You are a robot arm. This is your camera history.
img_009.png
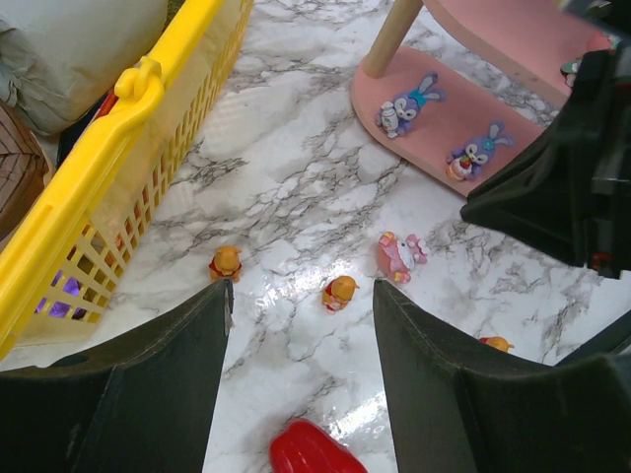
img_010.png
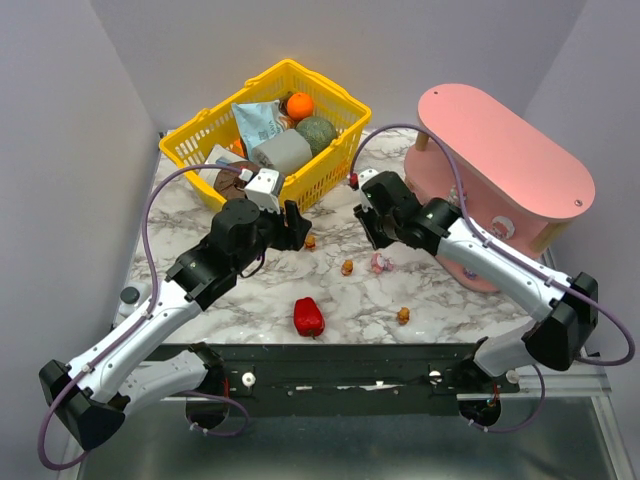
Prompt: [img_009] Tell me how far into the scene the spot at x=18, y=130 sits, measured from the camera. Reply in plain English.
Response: The z-distance from the camera to the spot at x=18, y=130 is 183 mm.

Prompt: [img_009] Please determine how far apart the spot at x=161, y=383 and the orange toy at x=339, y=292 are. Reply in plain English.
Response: From the spot at x=161, y=383 to the orange toy at x=339, y=292 it is 311 mm.

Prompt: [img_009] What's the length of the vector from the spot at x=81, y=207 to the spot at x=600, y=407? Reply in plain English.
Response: A straight line from the spot at x=81, y=207 to the spot at x=600, y=407 would be 181 mm long.

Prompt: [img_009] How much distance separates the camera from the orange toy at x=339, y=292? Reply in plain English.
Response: From the lens, the orange toy at x=339, y=292 is about 390 mm away.

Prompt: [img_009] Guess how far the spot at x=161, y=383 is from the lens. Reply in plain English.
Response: Seen from the camera, the spot at x=161, y=383 lies at a depth of 85 mm.

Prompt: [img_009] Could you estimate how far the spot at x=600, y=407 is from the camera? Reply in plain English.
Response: The camera sees the spot at x=600, y=407 at a depth of 34 mm.

